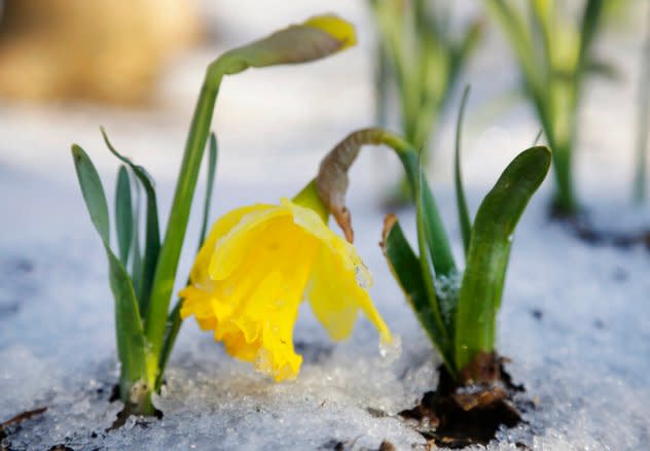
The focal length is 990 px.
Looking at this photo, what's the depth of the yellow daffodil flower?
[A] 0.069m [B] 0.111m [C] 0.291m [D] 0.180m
C
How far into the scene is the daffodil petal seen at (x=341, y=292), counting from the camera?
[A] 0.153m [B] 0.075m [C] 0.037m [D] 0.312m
D
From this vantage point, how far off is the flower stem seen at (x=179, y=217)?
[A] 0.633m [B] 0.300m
B
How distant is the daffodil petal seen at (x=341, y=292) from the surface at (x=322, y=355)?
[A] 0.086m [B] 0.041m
B
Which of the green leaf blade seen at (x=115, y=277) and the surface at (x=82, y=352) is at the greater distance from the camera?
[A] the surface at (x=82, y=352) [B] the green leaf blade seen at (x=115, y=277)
A
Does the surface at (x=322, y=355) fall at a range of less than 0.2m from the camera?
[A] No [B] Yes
A
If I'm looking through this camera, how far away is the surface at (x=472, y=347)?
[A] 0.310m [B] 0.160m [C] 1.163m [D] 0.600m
A
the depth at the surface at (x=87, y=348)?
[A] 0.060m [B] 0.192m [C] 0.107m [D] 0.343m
D
